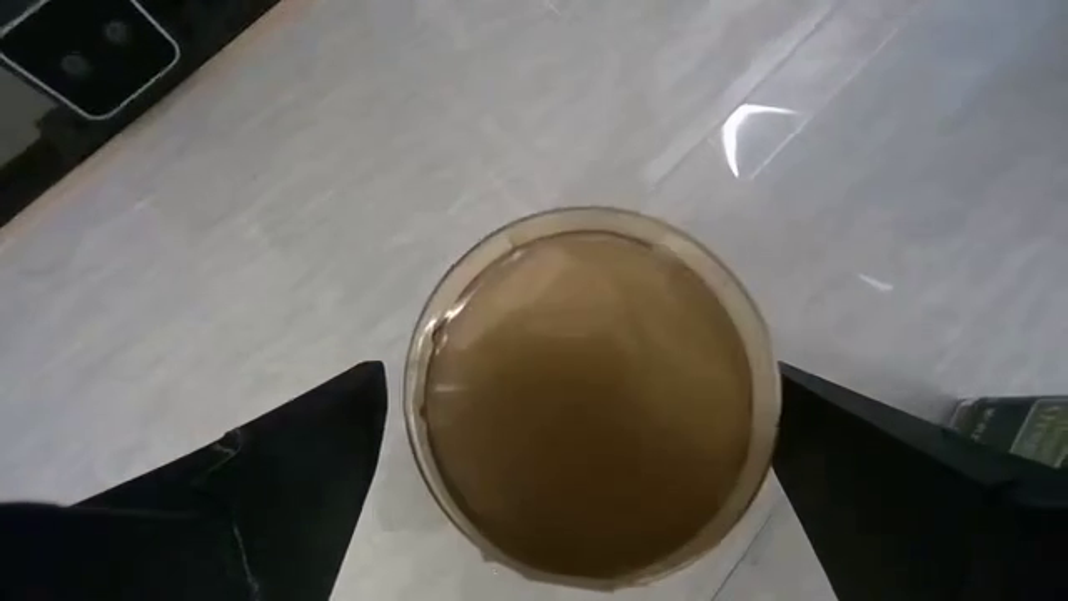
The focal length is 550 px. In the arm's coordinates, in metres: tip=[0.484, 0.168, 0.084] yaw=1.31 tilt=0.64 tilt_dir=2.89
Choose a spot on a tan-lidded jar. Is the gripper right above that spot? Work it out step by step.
Tan-lidded jar: pixel (591, 373)
Where the gripper would land: (583, 393)
Error right in the image ≈ 0.000 m
Error up in the image ≈ 0.001 m
Image right, in the arm's axes = (cos(yaw), sin(yaw)) = (cos(1.31), sin(1.31)) = (0.258, 0.966)
Image up, in the arm's axes = (-sin(yaw), cos(yaw)) = (-0.966, 0.258)
Move = error right × image right + error up × image up = 0.000 × (0.258, 0.966) + 0.001 × (-0.966, 0.258) = (-0.001, 0.000) m
Goal = tip + move = (0.484, 0.168) + (-0.001, 0.000) = (0.483, 0.168) m
Length of the move = √((-0.001)² + 0.000²) = 0.001 m
Lined up (within 0.02 m)? 0.001 < 0.02, so yes
